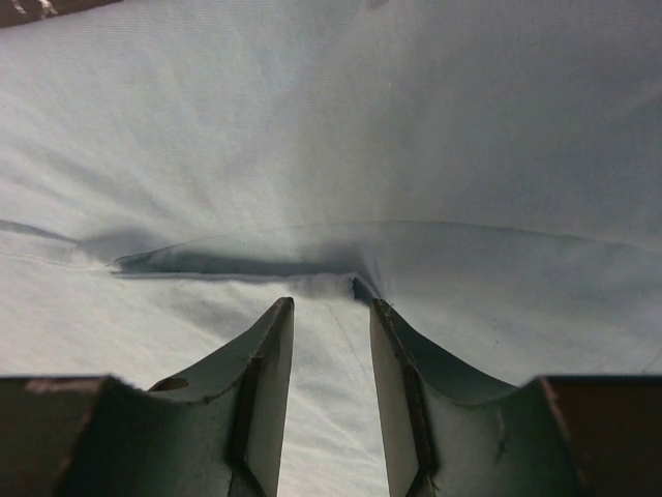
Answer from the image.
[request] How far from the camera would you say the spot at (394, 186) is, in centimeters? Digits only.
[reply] 13.5
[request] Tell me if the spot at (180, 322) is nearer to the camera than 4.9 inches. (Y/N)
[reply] N
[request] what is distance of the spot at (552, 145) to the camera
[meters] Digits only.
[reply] 0.113
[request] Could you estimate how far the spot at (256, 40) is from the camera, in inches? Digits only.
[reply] 4.9
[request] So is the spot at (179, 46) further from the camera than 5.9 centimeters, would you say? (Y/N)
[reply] Y
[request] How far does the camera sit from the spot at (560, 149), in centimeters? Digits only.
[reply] 11.3
